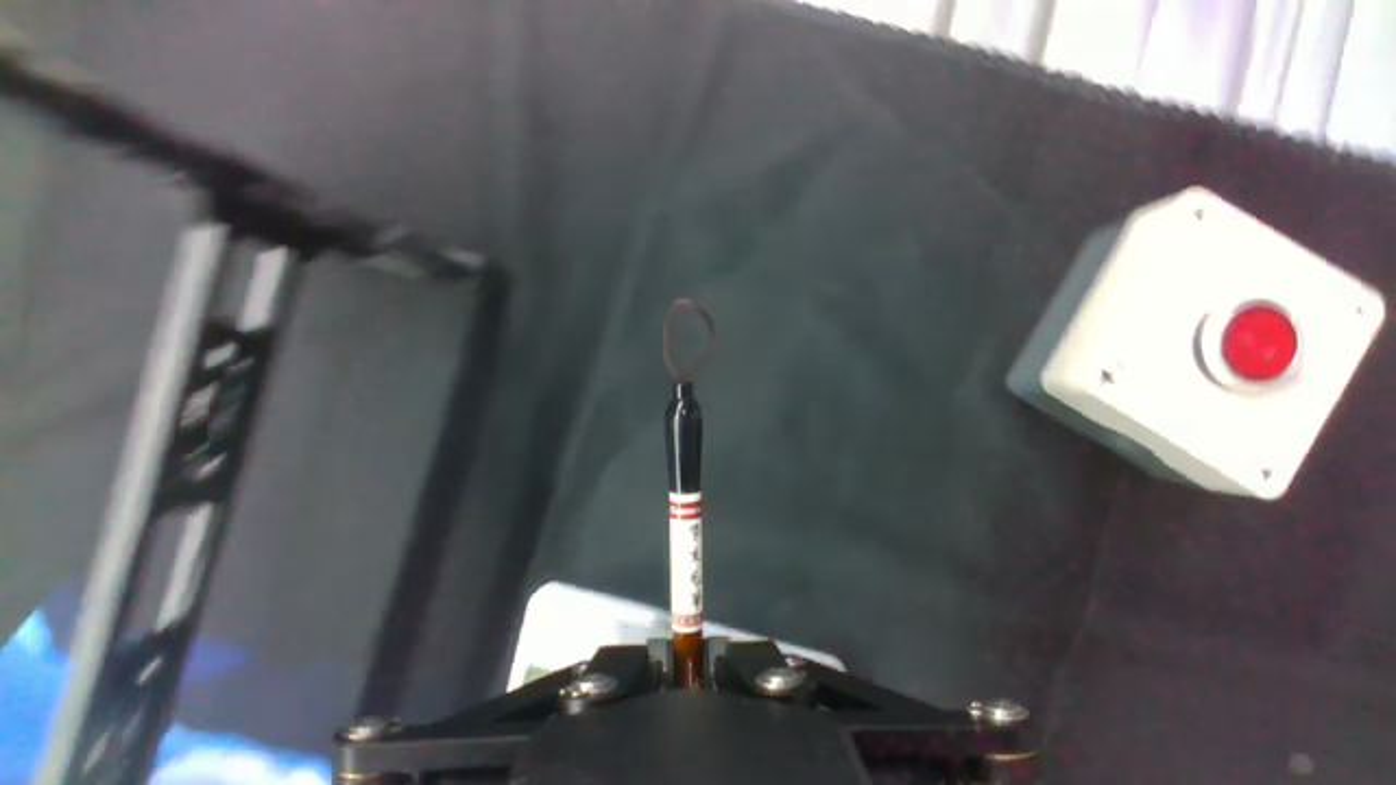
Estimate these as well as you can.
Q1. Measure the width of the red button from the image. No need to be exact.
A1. About 0.02 m.

